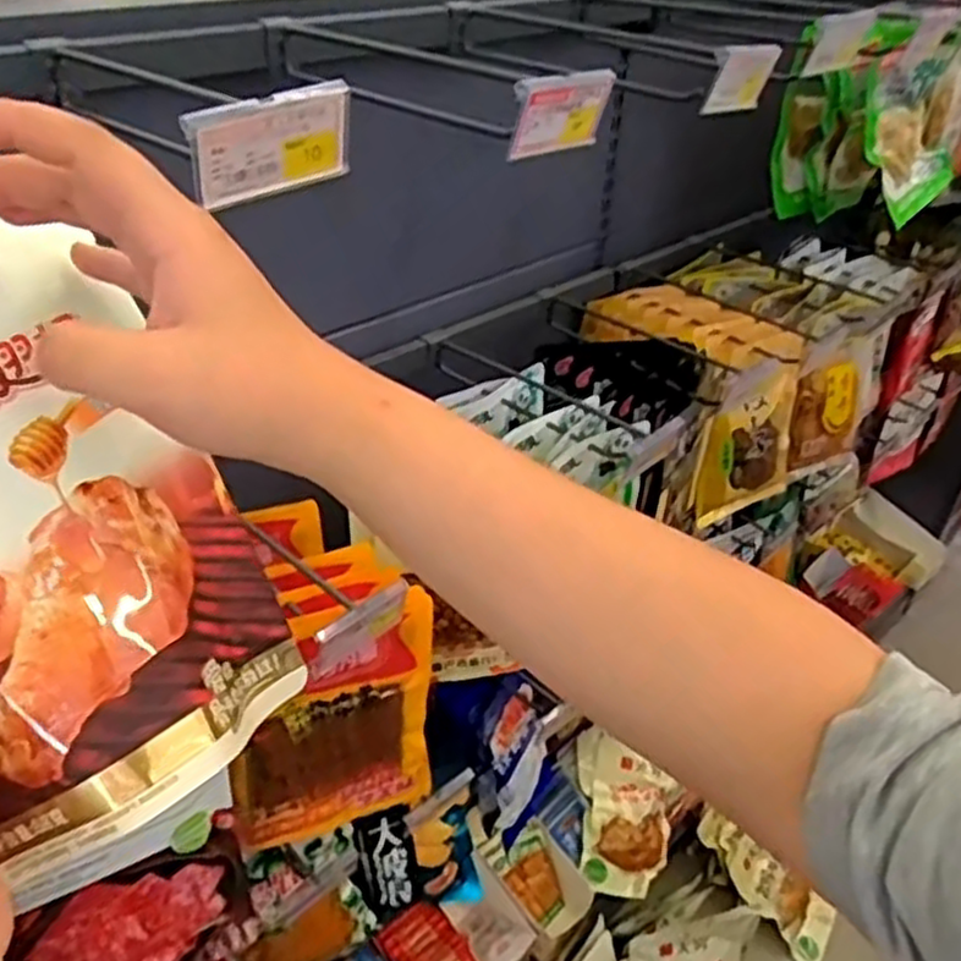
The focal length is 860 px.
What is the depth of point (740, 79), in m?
0.613
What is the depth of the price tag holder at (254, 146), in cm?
40.0
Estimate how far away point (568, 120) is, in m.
0.509
